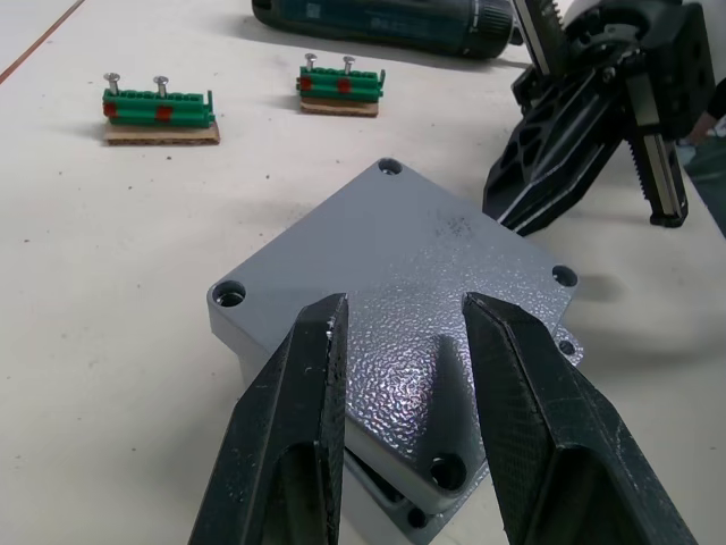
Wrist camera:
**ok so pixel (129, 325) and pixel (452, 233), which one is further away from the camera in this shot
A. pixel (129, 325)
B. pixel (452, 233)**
A.

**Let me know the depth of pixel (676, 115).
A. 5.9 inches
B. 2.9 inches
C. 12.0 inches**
A.

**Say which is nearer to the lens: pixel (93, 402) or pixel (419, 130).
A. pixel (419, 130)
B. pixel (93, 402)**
B.

